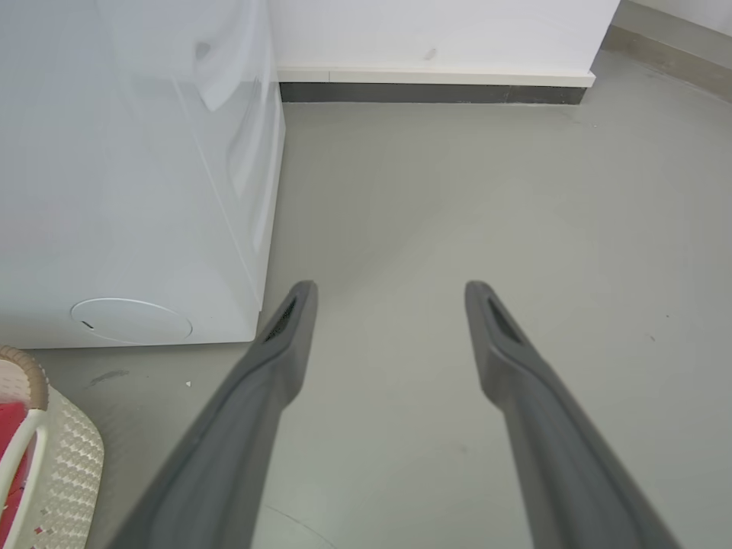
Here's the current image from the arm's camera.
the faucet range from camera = Faucet not visible
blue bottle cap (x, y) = Not in this picture
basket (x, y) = (x=63, y=451)
